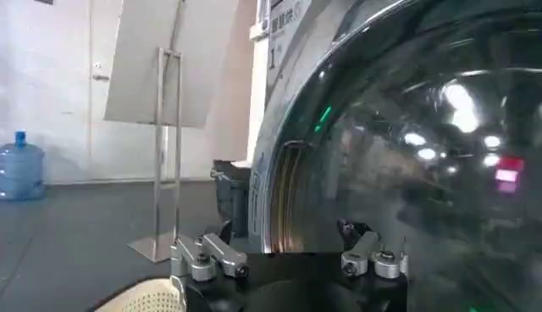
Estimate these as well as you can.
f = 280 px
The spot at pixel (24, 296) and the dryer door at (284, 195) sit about 1.24 meters from each other.
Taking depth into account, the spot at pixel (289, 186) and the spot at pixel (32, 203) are 2.52 meters apart.
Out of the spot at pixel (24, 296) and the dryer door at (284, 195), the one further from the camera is the spot at pixel (24, 296).
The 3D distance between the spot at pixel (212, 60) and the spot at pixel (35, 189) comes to 1.88 meters.
